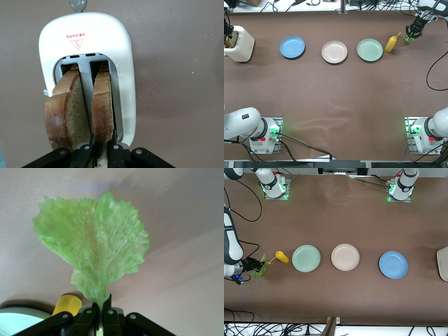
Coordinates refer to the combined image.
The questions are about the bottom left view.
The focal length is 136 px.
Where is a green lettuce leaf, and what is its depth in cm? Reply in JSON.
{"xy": [94, 248], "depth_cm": 12.9}
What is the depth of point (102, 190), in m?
0.16
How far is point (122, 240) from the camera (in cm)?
13.7
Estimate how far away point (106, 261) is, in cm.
13.3
